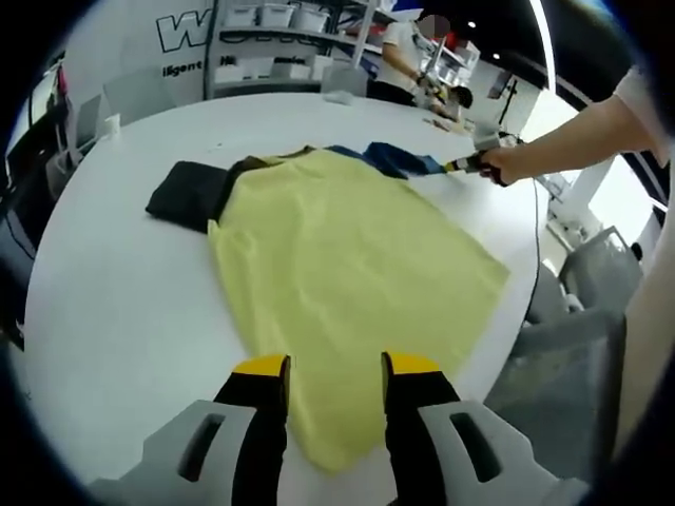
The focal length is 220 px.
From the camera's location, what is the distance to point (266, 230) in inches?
9.55

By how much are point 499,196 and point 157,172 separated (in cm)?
83.7

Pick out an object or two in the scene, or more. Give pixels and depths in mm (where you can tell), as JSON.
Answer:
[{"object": "dark template", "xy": [188, 195], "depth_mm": 237}, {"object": "counter", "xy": [116, 295]}]

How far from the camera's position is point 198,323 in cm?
16.1

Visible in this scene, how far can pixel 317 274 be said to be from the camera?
221 mm

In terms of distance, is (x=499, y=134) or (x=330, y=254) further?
(x=499, y=134)

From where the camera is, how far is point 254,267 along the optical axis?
0.20 m

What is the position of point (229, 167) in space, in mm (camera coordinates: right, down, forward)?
(-189, -144, 325)

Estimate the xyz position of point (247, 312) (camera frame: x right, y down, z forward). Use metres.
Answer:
(-0.082, 0.052, 0.178)

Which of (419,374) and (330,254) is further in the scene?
(330,254)

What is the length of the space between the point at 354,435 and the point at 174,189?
35.1 cm

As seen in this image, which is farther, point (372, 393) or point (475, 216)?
point (475, 216)

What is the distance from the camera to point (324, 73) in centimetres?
167.2

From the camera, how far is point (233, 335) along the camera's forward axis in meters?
0.16

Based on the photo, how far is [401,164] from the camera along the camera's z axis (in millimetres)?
436

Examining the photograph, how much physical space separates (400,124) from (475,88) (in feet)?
15.15

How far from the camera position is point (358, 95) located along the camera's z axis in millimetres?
1856

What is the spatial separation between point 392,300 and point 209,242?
0.685 feet
